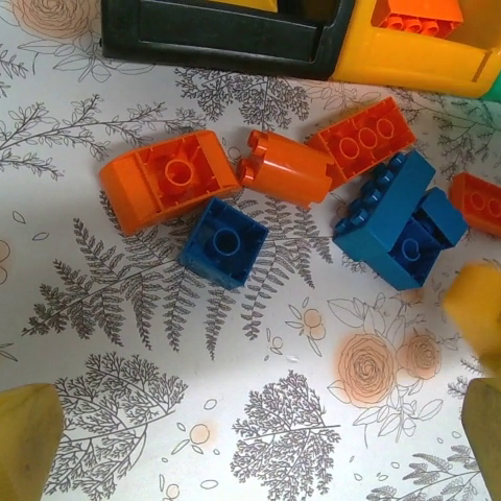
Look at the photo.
Query: In pixel coordinates, is x of the curved orange brick near (168, 180) minus x of the small red brick near (488, 206) negative or positive?
Result: negative
Query: Viewing the camera frame through a mirror by mistake, on which side of the gripper would the flat red brick near (366, 138) seem to be, left or right?
Result: left
Query: Starting at the flat red brick near (366, 138) in the picture, which horizontal direction leads away from the curved orange brick near (168, 180), right or left?
Result: right
Query: From the camera's view, would pushing the small red brick near (488, 206) on its left side make it slide toward the large blue brick near (398, 219)?
Result: no
Query: Which side edge of the image is the round orange brick near (285, 167) not nearer to than the large blue brick near (398, 219), right or left?
Result: right
